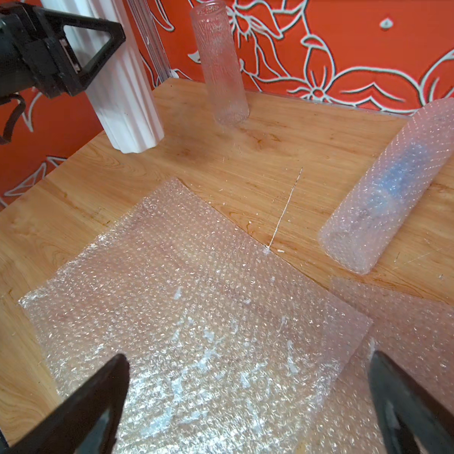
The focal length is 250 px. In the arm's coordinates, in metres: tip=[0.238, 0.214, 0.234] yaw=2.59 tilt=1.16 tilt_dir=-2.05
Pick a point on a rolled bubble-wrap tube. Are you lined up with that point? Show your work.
Rolled bubble-wrap tube: pixel (398, 184)
Going straight down, the gripper lands at: (285, 417)
Error right in the image ≈ 0.169 m
Error up in the image ≈ 0.227 m
Image right, in the arm's axes = (cos(yaw), sin(yaw)) = (cos(2.59), sin(2.59)) = (-0.852, 0.524)
Image up, in the arm's axes = (-sin(yaw), cos(yaw)) = (-0.524, -0.852)
Move = error right × image right + error up × image up = 0.169 × (-0.852, 0.524) + 0.227 × (-0.524, -0.852) = (-0.263, -0.105) m
Goal = tip + move = (0.238, 0.214) + (-0.263, -0.105) = (-0.025, 0.109) m
Distance to move = √((-0.263)² + (-0.105)²) = 0.283 m
Lined up (within 0.02 m)? 0.283 ≥ 0.02, so no
